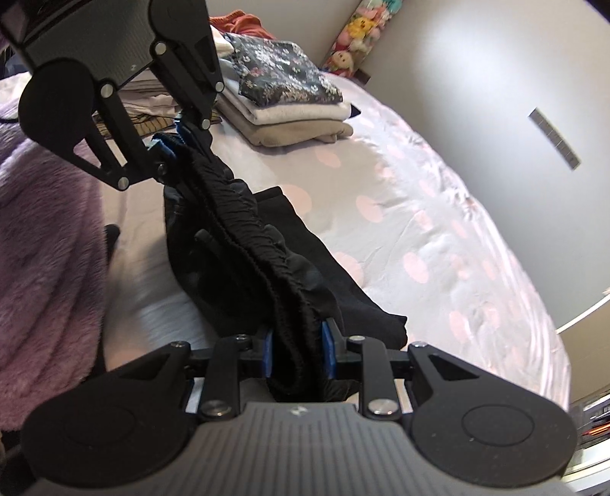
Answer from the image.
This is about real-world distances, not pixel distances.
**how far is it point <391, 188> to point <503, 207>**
Approximately 1.375 metres.

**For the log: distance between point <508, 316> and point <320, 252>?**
The distance is about 0.631 metres.

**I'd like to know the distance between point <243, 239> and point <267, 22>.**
Just about 1.954 metres.

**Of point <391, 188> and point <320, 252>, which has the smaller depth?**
It's point <320, 252>.

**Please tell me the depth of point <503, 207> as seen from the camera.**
I'd estimate 1.510 metres.

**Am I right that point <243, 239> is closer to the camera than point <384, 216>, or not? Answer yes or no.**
Yes

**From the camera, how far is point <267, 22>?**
It's about 1.373 metres away.

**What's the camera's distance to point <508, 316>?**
It's 0.645 metres away.

